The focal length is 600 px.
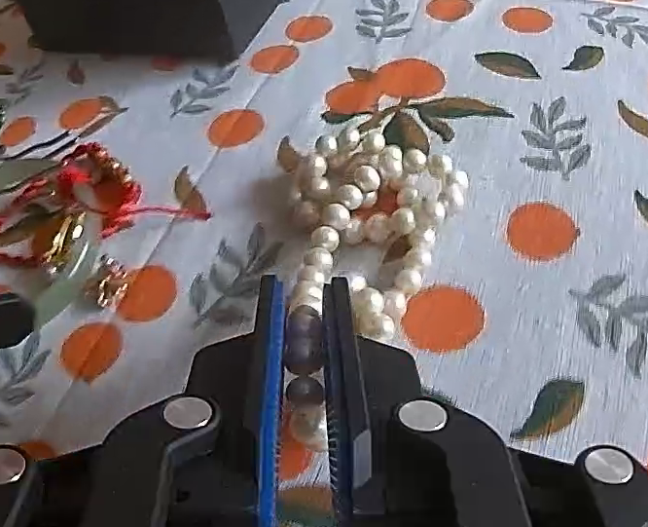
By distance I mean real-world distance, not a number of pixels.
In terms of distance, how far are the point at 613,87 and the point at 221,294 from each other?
0.504 feet

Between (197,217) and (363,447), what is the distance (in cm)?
12.5

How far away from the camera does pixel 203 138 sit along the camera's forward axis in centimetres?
21.4

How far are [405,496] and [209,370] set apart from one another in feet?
0.127

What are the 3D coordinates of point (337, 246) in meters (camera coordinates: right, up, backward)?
(0.004, 0.005, -0.174)

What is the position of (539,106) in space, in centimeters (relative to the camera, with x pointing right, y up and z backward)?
(7.6, 5.2, -19.4)

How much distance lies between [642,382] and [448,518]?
9.1cm

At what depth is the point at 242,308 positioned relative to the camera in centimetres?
16.8

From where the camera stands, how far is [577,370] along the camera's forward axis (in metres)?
0.140

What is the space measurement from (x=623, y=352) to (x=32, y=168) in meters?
0.215

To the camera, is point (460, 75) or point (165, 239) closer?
point (165, 239)

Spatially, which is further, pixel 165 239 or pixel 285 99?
pixel 285 99

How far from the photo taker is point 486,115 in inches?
7.73

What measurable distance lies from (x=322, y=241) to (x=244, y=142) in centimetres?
6.3

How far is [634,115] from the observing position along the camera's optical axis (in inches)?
7.23

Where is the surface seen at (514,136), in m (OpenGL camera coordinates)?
(0.063, 0.040, -0.188)

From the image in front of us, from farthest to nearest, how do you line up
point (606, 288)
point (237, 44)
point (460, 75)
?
point (237, 44)
point (460, 75)
point (606, 288)

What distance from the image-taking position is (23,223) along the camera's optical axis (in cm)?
20.4

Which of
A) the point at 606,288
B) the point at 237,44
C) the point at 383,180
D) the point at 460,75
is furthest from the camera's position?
the point at 237,44

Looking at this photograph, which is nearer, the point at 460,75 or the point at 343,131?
the point at 343,131

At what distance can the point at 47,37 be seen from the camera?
0.267m

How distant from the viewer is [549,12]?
225mm

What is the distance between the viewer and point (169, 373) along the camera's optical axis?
0.159 metres
